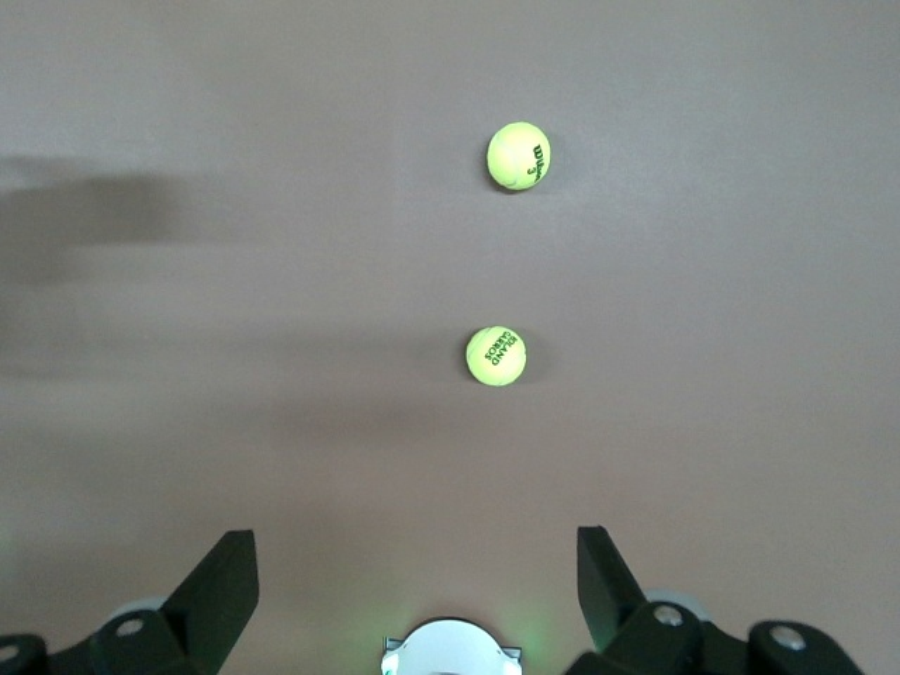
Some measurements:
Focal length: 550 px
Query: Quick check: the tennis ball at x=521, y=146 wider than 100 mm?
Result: nope
